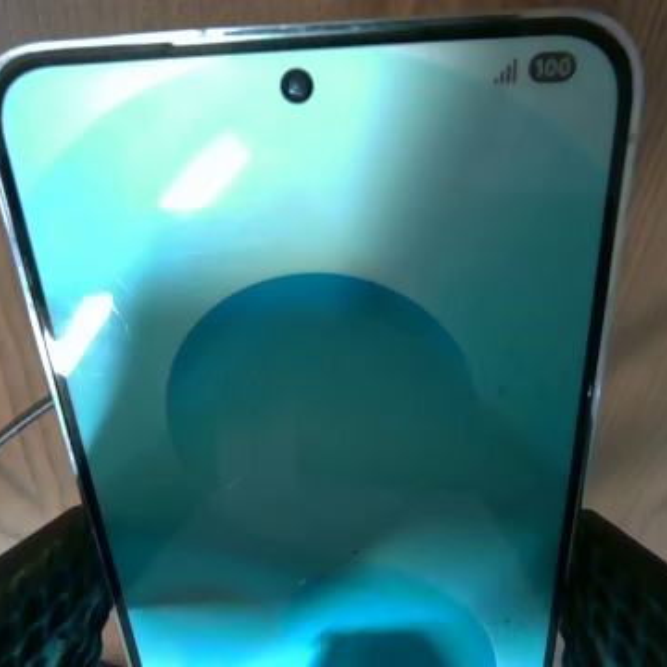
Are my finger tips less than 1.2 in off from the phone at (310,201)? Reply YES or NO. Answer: NO
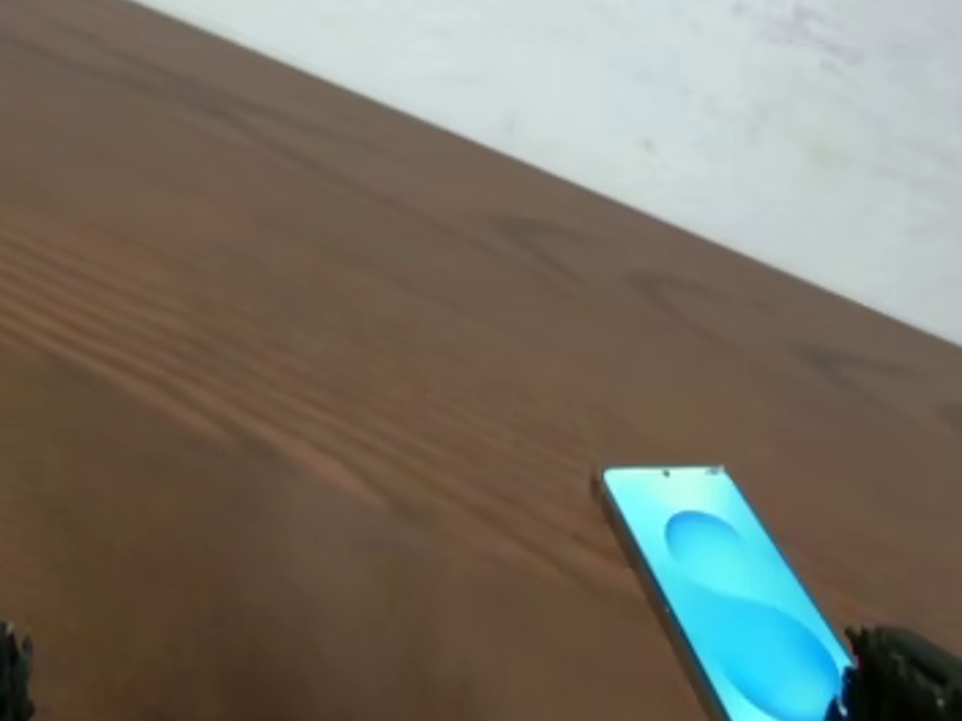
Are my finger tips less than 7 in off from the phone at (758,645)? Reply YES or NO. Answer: NO
